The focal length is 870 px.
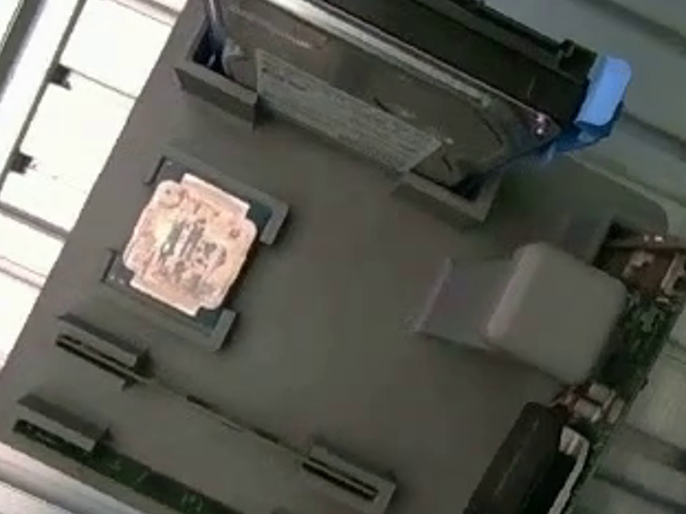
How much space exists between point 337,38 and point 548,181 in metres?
0.168

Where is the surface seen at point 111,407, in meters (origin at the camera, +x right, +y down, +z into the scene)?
(-0.093, 0.060, 0.340)

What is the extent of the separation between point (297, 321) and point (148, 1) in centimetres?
14.5

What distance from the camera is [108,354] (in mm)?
317

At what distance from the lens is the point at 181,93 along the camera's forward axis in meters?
0.346

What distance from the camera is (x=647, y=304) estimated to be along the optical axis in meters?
0.298

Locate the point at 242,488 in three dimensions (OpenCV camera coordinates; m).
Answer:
(-0.040, 0.093, 0.343)

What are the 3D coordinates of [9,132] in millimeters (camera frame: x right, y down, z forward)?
(-136, -51, 347)

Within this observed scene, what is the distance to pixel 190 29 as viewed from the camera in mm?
348

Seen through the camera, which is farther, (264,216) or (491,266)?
(264,216)

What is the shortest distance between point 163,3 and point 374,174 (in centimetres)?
11.1

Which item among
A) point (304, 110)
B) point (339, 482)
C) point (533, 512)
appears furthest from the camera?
point (339, 482)

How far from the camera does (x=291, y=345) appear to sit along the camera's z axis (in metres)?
0.346

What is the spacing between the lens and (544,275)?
0.217 metres

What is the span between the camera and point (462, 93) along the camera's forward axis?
211 mm

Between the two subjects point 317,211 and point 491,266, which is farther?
point 317,211

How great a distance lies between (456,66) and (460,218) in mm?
127

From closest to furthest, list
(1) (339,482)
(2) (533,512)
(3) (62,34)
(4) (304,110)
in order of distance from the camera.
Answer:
(2) (533,512) < (4) (304,110) < (1) (339,482) < (3) (62,34)

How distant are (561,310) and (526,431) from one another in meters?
0.106

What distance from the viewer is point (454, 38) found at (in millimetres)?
207

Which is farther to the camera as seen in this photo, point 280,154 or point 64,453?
point 280,154

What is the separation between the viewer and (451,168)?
288 mm

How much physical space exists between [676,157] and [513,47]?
0.190 metres
